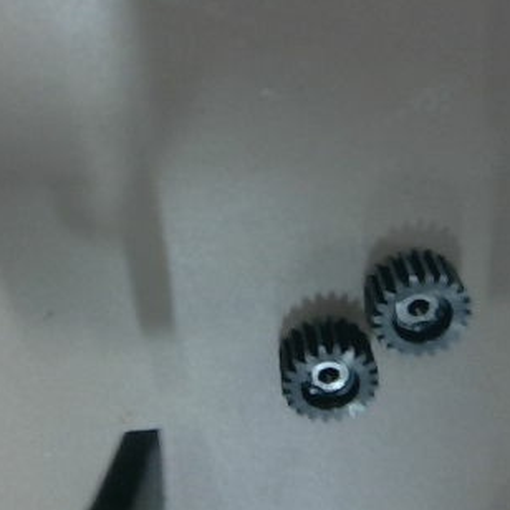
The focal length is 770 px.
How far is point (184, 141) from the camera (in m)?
0.151
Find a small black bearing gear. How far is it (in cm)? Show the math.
Position in the image: (327, 358)
Opposite edges: (328, 320), (328, 419)
Apparent size = 419 − 320 = 99 px
Physical size ≈ 2.3 cm
Depth = focal length × physical size ÷ apparent size = 770 × 2.3 ÷ 99 = 17.9 cm
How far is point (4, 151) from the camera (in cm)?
14.9
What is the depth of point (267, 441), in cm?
18.8
